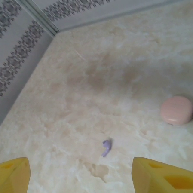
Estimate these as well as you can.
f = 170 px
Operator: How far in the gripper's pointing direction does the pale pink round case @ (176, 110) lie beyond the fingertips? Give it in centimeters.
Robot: roughly 16.2 centimeters
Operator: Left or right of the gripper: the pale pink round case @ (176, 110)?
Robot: right
